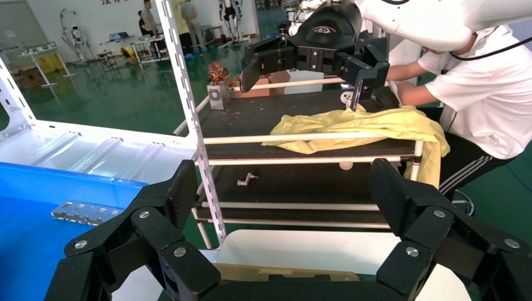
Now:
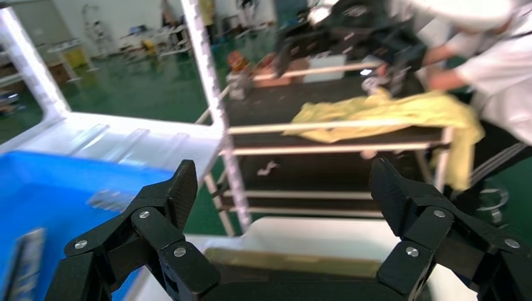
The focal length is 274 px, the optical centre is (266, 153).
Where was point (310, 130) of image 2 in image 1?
[289, 141]
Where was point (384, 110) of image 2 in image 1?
[359, 123]
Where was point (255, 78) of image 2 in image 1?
[234, 89]
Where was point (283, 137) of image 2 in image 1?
[263, 148]
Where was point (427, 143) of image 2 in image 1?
[400, 156]
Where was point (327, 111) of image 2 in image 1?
[305, 123]
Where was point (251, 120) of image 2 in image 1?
[230, 130]
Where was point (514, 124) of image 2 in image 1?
[479, 139]
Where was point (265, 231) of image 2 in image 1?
[241, 243]
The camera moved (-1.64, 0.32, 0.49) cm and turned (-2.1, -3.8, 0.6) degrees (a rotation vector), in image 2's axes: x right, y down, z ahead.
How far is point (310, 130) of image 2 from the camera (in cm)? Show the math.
Match in image 1: (289, 141)
Lens distortion: small
Corrected for the turn = (289, 141) rotated by (2.1, 3.8, -0.6) degrees = (307, 130)
Parallax in x = 307 - 310 = -3 px, too small to triangulate
Estimated depth ≈ 122.4 cm
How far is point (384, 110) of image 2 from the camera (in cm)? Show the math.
Match in image 1: (359, 123)
Lens distortion: small
Corrected for the turn = (359, 123) rotated by (2.1, 3.8, -0.6) degrees = (380, 111)
Parallax in x = 380 - 384 = -4 px, too small to triangulate
Estimated depth ≈ 123.1 cm
